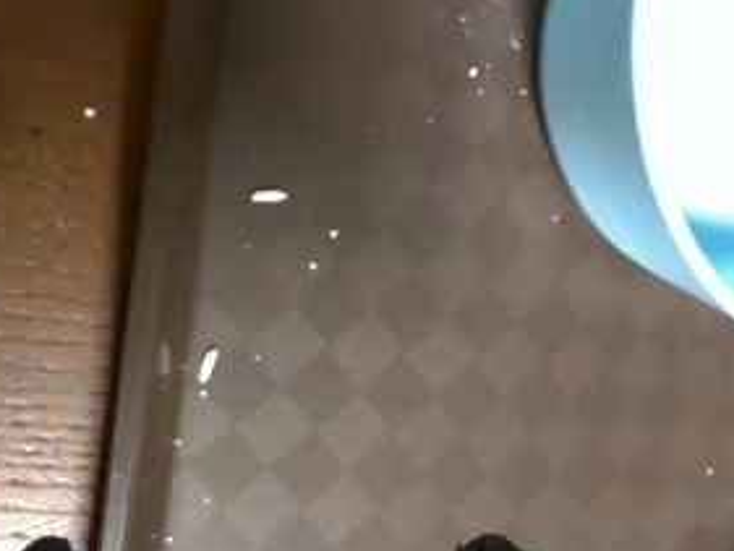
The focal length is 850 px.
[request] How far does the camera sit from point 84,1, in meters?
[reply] 0.150 meters
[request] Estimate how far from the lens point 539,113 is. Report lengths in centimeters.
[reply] 18.9 centimeters
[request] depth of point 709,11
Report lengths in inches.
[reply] 7.5 inches
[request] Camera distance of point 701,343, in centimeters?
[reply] 21.5 centimeters
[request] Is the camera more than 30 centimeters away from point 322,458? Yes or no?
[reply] No
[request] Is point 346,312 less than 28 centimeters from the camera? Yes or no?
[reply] Yes
